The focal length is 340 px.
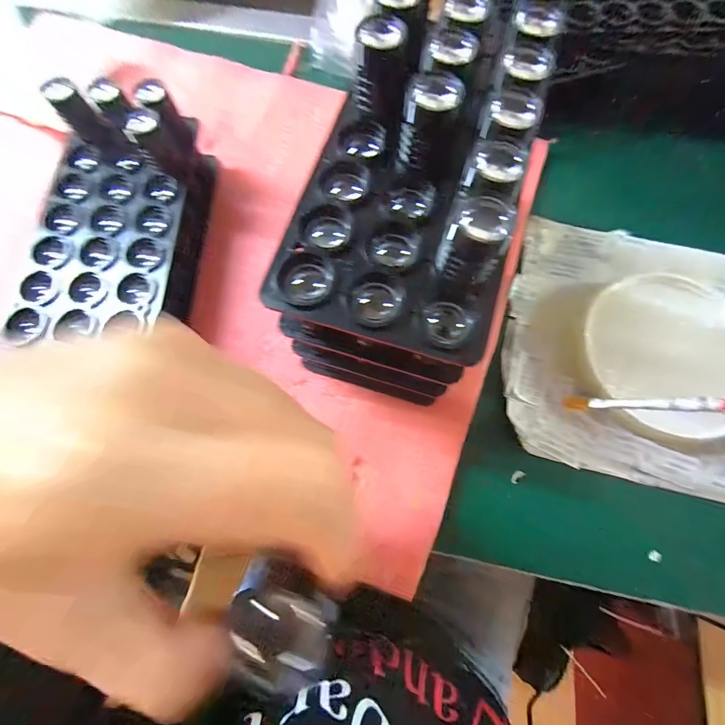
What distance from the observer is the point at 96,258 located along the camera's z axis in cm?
22.8

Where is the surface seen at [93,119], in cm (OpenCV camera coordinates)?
(-19.1, -17.2, 23.9)

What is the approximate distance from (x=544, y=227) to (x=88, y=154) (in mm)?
362

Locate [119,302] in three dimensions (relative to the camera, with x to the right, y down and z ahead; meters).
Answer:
(-0.158, -0.039, 0.219)

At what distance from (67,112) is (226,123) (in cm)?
12.0

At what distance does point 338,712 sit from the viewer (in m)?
0.20

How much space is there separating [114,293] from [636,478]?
1.224 ft

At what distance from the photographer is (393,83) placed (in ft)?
0.52

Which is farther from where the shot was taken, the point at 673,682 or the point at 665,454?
the point at 673,682

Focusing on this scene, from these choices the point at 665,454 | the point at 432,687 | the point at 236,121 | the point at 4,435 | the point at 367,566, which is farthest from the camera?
the point at 236,121

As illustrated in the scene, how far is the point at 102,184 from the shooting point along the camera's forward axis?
248 mm

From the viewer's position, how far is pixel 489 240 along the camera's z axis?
0.389 ft

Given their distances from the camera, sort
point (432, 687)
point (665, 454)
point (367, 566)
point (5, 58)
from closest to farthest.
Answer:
point (367, 566) < point (665, 454) < point (432, 687) < point (5, 58)

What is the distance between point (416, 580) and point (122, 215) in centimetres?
31.5

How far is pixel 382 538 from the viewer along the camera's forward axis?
0.710ft

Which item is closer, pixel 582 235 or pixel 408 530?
pixel 408 530

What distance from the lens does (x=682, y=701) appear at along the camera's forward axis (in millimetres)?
355

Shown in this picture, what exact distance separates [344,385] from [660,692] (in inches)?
19.95

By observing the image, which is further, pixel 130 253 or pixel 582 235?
pixel 582 235

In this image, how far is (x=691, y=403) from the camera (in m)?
0.16

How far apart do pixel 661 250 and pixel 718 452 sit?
0.530ft

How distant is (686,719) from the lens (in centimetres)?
34.9

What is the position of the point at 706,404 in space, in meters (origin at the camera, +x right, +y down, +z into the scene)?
(0.157, 0.019, 0.153)
